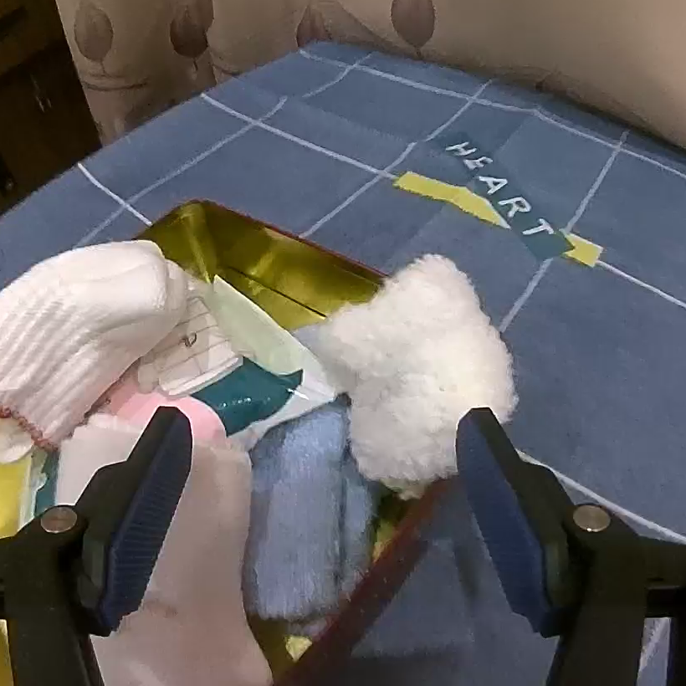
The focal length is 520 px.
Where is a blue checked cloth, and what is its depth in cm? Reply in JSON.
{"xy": [652, 408], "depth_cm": 18.8}
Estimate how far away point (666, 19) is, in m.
0.247
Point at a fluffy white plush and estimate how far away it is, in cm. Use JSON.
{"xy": [416, 355], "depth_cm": 13.6}
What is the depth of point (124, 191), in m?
0.343
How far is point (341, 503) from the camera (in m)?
0.152
